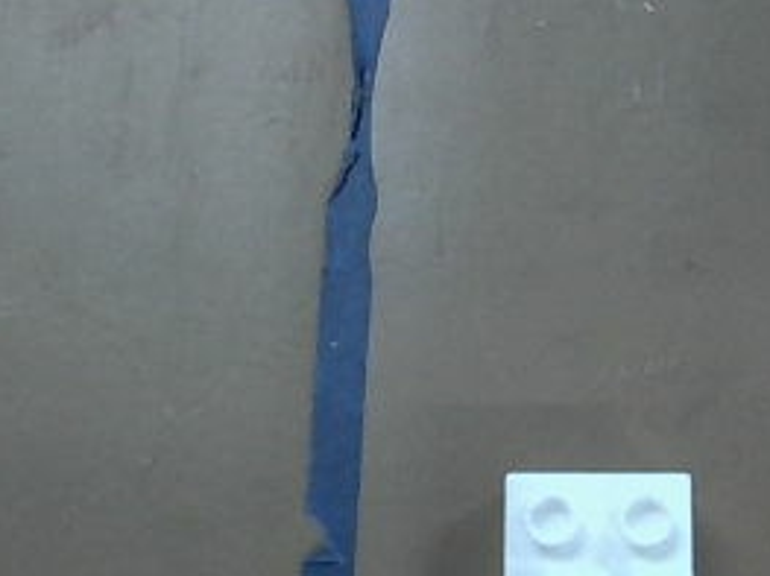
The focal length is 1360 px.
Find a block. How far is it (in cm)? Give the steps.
Position in the image: (601, 545)
Edges: (505, 570), (692, 570)
Span in the image = 692 − 505 = 187 px
Physical span ≈ 3.1 cm
Depth = focal length × physical span / span in the image = 1360 × 3.1 / 187 = 22.5 cm
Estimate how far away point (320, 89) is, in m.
0.272
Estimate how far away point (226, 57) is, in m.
0.275
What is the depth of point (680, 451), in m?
0.251
